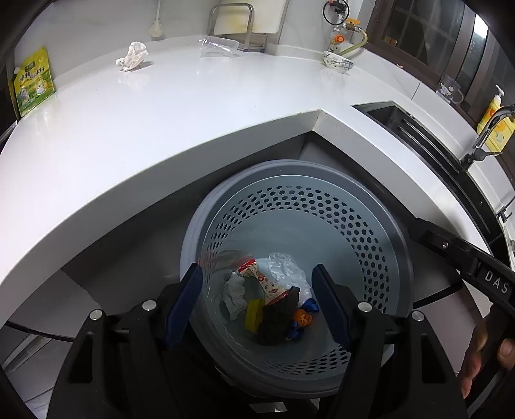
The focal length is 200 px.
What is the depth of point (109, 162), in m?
0.112
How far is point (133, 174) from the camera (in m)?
0.110
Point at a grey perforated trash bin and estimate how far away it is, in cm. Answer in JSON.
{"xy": [369, 232], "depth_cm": 25.4}
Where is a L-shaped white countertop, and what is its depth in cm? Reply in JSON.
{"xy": [160, 122], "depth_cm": 14.7}
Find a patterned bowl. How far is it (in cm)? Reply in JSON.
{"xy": [338, 61], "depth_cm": 45.8}
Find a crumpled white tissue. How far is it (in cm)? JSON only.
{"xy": [234, 293], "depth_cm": 36.7}
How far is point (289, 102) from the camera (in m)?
0.211
